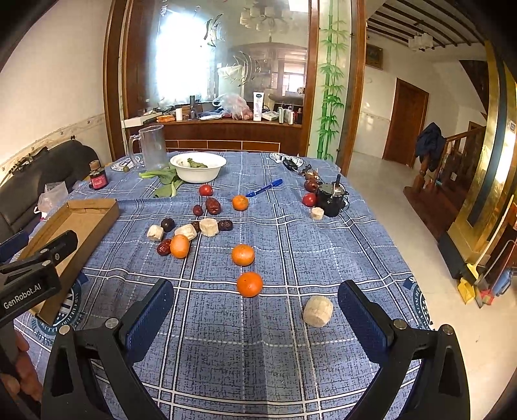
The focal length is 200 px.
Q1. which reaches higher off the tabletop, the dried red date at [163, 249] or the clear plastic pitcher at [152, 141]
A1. The clear plastic pitcher.

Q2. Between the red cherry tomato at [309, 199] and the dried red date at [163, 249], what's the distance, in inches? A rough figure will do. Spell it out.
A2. Twelve inches.

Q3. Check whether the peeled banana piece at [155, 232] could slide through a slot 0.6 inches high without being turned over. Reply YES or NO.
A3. NO.

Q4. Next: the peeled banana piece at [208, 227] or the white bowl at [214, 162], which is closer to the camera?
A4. The peeled banana piece.

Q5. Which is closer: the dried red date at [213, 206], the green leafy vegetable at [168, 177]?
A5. The dried red date.

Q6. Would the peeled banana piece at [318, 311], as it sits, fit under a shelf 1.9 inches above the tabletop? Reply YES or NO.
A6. YES.

